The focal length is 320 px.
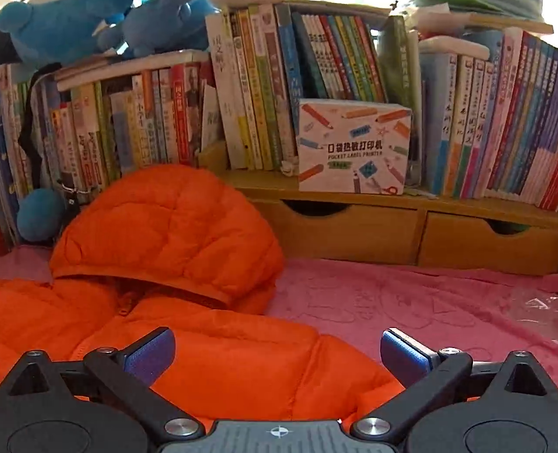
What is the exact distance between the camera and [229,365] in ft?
0.593

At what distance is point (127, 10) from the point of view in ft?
1.024

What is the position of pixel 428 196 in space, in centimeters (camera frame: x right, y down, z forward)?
(16.6, -3.5, 33.6)

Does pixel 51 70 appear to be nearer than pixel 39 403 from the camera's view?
No

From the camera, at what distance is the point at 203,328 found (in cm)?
21.2

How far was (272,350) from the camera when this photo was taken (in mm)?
188

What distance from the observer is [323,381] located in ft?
0.587

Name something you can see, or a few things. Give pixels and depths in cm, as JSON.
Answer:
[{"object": "wooden drawer shelf", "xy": [424, 228], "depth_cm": 33.7}, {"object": "pink cloth", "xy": [424, 302], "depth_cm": 30.7}, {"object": "printer box", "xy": [355, 146], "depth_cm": 31.3}]

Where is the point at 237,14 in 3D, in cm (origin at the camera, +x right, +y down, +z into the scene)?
(-4.7, -24.9, 32.2)

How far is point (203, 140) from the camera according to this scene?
14.03 inches

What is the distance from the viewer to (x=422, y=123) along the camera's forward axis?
334mm

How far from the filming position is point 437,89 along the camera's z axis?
12.09 inches

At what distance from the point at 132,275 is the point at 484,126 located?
38.8 cm

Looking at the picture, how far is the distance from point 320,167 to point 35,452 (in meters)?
0.319

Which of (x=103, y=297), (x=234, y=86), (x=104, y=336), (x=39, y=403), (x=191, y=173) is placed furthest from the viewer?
(x=234, y=86)

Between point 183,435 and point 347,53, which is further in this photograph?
point 347,53

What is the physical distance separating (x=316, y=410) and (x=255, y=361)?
1.86 inches

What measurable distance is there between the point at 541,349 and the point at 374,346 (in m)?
0.185
